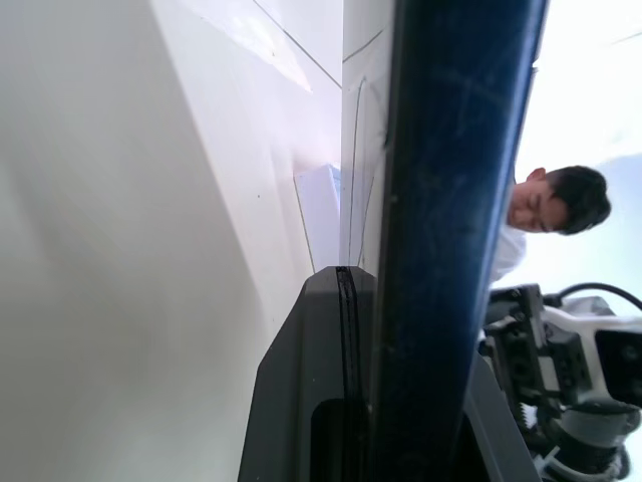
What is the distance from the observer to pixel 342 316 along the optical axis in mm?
69

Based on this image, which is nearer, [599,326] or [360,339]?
[360,339]

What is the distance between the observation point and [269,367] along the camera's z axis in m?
0.064

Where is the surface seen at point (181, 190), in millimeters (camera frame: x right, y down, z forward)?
(-58, -22, 164)

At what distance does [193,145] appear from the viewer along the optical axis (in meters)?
0.179

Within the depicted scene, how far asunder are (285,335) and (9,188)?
9.1cm

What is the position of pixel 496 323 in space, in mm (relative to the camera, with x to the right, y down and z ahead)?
(108, 50, 243)

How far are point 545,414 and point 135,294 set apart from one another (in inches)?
9.23

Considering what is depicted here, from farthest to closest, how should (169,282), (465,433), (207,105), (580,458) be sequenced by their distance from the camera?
(580,458), (207,105), (169,282), (465,433)

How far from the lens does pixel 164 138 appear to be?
16.3 cm

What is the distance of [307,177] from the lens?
10.80 inches

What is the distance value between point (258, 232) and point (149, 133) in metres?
0.075

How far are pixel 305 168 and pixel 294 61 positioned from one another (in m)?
0.096

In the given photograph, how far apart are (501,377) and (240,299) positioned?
168 mm

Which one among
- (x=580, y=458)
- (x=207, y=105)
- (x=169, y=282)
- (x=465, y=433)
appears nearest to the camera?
(x=465, y=433)

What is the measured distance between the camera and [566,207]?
93.1cm

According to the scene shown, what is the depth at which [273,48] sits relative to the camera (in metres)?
0.292

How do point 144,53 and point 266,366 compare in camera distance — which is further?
point 144,53

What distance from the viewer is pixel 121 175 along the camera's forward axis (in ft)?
0.454

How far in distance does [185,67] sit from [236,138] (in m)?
0.042

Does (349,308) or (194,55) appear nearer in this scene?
(349,308)

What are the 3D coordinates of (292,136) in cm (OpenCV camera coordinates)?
(-2.1, -7.8, 28.9)

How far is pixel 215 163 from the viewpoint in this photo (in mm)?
191
